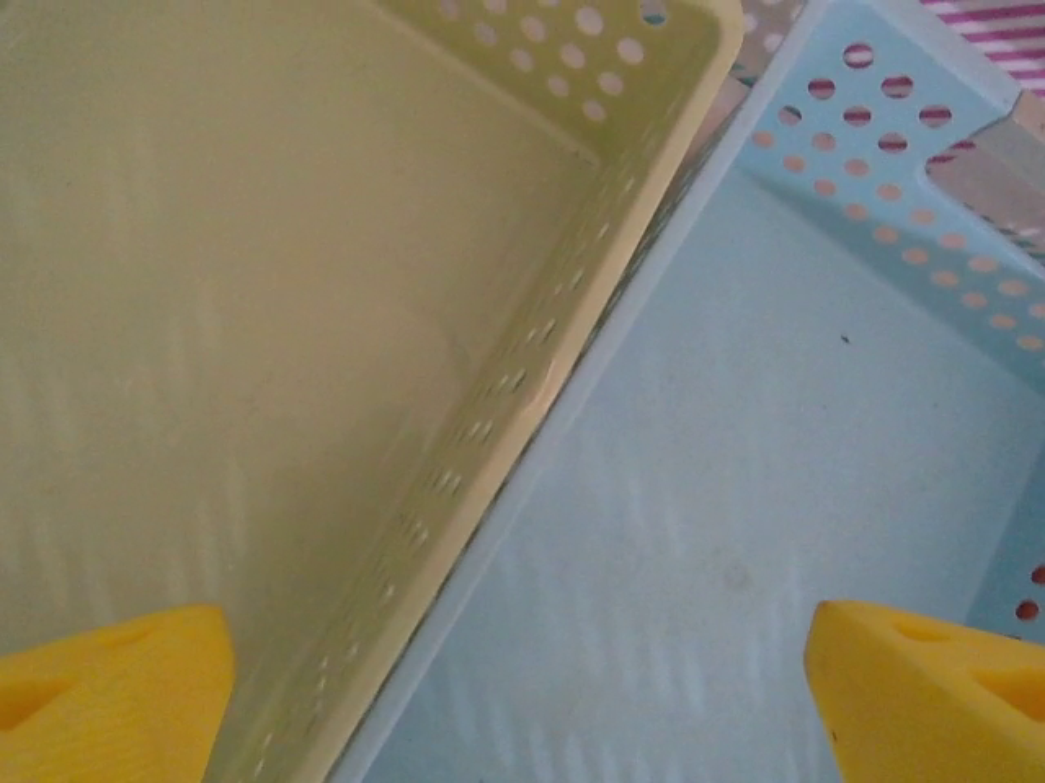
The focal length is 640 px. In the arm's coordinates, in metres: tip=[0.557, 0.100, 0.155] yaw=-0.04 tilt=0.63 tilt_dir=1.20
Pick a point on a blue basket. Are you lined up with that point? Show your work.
Blue basket: pixel (735, 490)
Where the gripper would land if lowered straight down: (469, 588)
Offset right in the image ≈ 0.110 m
Offset up in the image ≈ 0.018 m
Image right, in the arm's axes = (cos(yaw), sin(yaw)) = (cos(-0.04), sin(-0.04)) = (0.999, -0.040)
Image up, in the arm's axes = (-sin(yaw), cos(yaw)) = (0.040, 0.999)
Move = offset right × image right + offset up × image up = 0.110 × (0.999, -0.040) + 0.018 × (0.040, 0.999) = (0.111, 0.014) m
Target = tip + move = (0.557, 0.100) + (0.111, 0.014) = (0.668, 0.114) m
Distance to move = √(0.111² + 0.014²) = 0.112 m
Lined up (within 0.02 m)? 0.112 ≥ 0.02, so no
